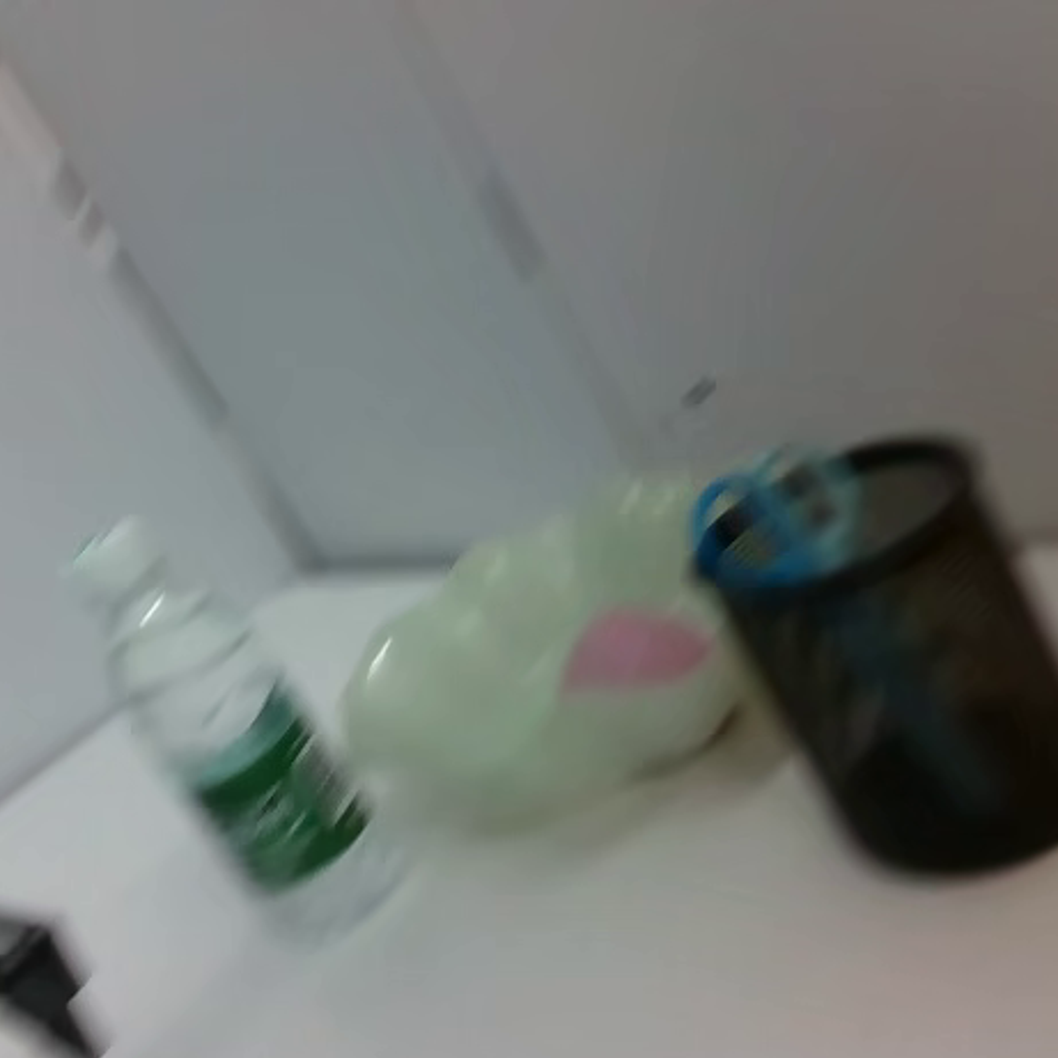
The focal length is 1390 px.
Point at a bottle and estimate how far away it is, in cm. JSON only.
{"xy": [246, 744], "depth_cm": 51.2}
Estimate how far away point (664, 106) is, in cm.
52.6
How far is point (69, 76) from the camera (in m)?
0.851
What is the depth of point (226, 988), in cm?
54.7
